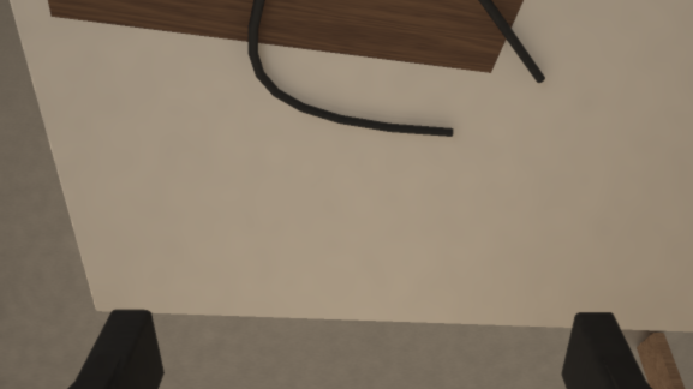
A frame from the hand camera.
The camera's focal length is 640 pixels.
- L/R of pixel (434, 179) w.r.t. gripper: right
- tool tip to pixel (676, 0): 38.1 centimetres
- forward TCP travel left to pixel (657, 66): 34.3 centimetres
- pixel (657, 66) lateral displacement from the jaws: right 20.9 centimetres
